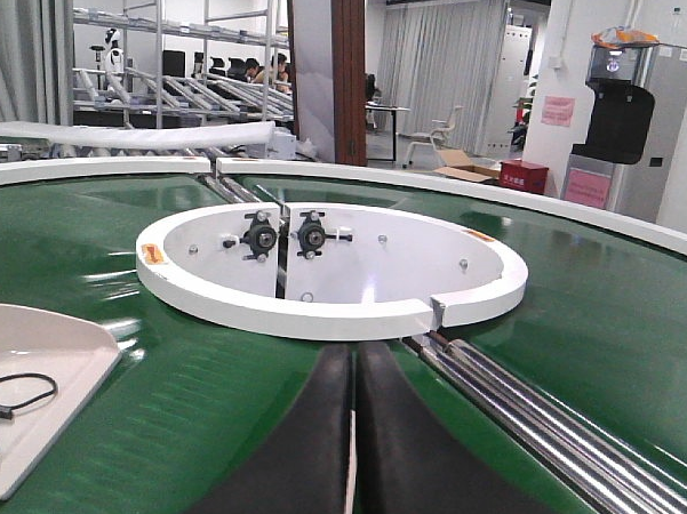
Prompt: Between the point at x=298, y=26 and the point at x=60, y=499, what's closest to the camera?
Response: The point at x=60, y=499.

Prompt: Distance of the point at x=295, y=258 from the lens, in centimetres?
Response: Around 121 cm.

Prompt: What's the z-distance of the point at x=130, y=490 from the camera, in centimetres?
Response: Around 44 cm.

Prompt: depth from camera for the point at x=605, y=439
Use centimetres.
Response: Around 56 cm.

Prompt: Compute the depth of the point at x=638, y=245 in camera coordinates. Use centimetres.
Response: Around 128 cm.

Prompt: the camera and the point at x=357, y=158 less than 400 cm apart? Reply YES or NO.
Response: YES.

